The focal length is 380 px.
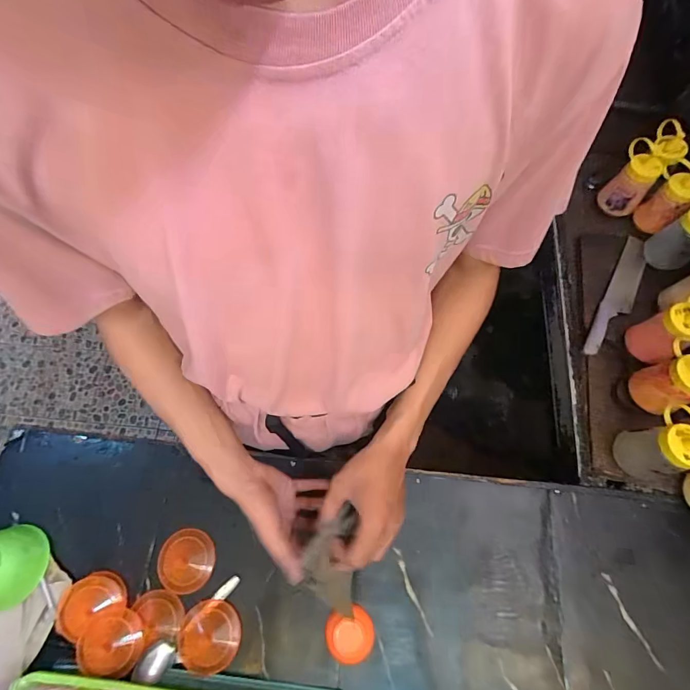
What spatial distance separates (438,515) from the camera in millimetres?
575

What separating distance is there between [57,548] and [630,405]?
926 mm

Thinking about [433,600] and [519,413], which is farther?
[519,413]

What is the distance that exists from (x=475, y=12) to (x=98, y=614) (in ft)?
2.470

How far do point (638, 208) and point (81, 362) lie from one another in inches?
72.59

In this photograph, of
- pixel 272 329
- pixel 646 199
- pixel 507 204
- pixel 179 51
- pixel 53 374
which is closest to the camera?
pixel 179 51

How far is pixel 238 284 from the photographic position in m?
0.254

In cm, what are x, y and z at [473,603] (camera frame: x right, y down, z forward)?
(18.1, 36.3, 53.1)

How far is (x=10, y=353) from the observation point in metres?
1.532

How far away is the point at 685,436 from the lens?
1.660 ft

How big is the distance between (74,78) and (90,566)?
648 millimetres

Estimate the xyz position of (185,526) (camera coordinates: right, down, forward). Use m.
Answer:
(-0.246, 0.280, 0.581)

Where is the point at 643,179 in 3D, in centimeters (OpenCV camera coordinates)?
(56.0, -31.0, 71.0)

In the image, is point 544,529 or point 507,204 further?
point 544,529

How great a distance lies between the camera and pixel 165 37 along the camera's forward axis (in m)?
0.161

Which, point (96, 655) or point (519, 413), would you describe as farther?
point (519, 413)

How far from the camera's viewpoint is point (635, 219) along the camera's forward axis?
740mm

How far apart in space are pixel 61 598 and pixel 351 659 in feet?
1.377

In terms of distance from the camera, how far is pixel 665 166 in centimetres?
70.0

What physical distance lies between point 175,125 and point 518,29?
0.184 m

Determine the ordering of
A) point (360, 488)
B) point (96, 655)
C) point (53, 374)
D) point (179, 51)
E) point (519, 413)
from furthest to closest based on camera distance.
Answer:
point (53, 374), point (519, 413), point (96, 655), point (360, 488), point (179, 51)

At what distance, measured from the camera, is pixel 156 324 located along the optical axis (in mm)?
432

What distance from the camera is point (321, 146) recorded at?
0.195 meters
